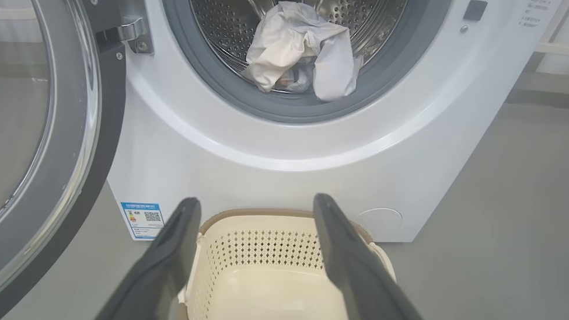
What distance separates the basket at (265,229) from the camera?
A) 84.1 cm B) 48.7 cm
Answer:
B) 48.7 cm
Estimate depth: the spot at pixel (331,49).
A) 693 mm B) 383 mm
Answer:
B) 383 mm
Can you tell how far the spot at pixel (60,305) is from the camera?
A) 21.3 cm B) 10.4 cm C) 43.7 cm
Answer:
C) 43.7 cm
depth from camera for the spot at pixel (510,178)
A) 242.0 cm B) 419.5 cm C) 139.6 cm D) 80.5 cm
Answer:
D) 80.5 cm
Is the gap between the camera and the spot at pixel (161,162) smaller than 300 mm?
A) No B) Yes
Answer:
A) No
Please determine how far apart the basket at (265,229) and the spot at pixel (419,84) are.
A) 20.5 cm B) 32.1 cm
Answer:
B) 32.1 cm
